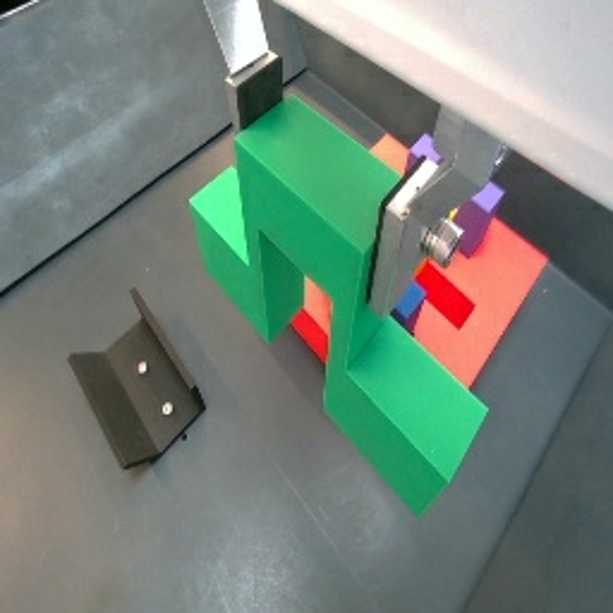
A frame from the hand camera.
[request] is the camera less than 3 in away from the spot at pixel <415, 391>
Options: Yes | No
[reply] No
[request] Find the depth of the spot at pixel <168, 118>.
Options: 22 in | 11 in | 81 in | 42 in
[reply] 22 in
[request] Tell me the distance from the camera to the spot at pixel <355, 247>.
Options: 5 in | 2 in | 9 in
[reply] 5 in
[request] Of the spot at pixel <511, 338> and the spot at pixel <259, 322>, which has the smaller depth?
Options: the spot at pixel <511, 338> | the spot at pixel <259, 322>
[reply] the spot at pixel <259, 322>
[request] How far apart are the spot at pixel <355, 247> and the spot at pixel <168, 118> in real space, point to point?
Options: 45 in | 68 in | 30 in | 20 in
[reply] 20 in
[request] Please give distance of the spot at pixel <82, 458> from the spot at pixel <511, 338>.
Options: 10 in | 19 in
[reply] 19 in
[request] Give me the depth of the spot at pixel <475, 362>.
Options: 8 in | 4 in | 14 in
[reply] 14 in
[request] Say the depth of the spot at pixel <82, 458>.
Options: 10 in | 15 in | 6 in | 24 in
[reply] 15 in
